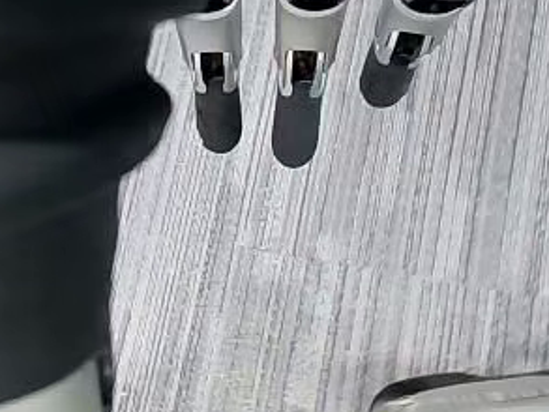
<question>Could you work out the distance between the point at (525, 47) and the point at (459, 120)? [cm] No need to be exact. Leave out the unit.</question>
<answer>10</answer>
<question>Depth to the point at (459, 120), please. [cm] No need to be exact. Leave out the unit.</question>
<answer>53</answer>
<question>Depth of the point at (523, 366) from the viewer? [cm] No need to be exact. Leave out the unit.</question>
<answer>47</answer>
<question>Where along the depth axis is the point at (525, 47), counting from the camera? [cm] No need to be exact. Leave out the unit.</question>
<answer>54</answer>
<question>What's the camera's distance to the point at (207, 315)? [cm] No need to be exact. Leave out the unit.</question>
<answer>55</answer>
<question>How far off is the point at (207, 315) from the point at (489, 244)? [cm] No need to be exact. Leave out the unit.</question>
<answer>27</answer>
